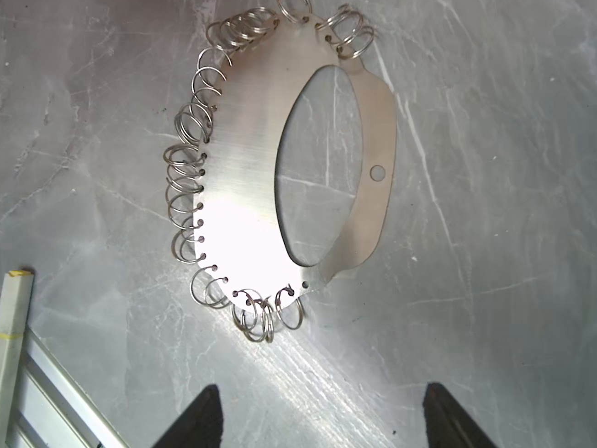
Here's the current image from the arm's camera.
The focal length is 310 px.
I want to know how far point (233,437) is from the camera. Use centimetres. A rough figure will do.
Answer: About 19 centimetres
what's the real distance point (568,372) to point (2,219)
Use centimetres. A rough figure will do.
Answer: About 37 centimetres
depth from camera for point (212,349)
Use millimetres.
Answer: About 195 millimetres
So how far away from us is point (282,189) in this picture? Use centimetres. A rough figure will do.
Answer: About 19 centimetres
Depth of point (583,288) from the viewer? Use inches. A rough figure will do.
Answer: About 6 inches
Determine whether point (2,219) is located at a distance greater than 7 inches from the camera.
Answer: Yes
